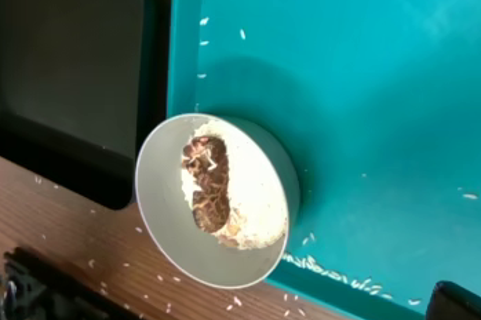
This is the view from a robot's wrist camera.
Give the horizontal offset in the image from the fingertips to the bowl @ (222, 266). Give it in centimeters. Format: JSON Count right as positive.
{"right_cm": 0.7}
